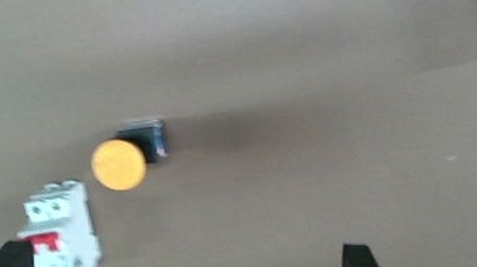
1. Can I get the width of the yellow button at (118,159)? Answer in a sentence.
Measured across, the yellow button at (118,159) comes to 40 mm.
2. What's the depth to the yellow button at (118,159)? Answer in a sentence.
The range from the camera to the yellow button at (118,159) is 386 mm.
